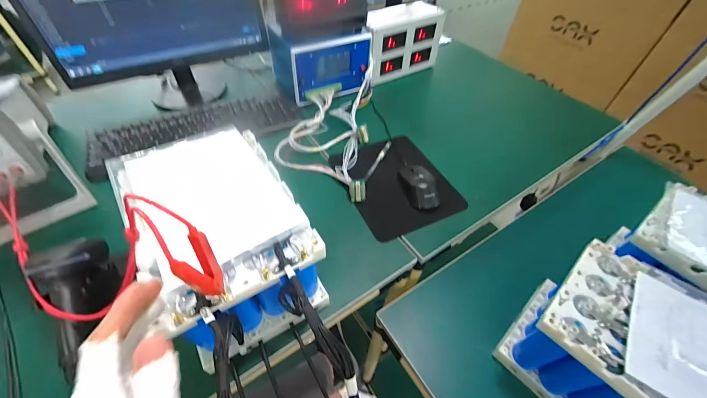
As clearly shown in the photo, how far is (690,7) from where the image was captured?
1107mm

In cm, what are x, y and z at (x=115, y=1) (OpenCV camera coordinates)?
(-45.7, -37.7, 58.2)

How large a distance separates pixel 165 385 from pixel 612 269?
524mm

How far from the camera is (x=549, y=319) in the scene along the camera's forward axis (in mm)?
362

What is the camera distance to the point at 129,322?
8.05 inches

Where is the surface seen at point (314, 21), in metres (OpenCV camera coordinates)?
(-0.087, -0.394, 0.677)

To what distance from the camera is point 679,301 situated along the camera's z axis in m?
0.377

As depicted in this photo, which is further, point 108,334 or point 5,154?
point 5,154

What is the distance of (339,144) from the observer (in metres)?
0.679

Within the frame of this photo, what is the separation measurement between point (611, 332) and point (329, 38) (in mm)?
728

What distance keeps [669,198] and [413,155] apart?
0.413 metres

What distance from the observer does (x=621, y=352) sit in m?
0.348

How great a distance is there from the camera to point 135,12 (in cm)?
60.7

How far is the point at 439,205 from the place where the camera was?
0.581m

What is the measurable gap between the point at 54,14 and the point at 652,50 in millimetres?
1996

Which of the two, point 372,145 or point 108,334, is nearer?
point 108,334

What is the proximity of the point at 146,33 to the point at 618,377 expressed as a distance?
953 mm

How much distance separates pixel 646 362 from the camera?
1.117 ft

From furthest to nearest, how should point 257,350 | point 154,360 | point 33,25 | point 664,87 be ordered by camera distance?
point 664,87 > point 33,25 > point 257,350 > point 154,360

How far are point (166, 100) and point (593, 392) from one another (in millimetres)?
1006

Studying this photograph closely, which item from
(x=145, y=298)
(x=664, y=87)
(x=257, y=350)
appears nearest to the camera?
(x=145, y=298)

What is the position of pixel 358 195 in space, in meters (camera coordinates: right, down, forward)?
(0.008, -0.006, 0.566)

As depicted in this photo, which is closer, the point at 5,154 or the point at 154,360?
the point at 154,360
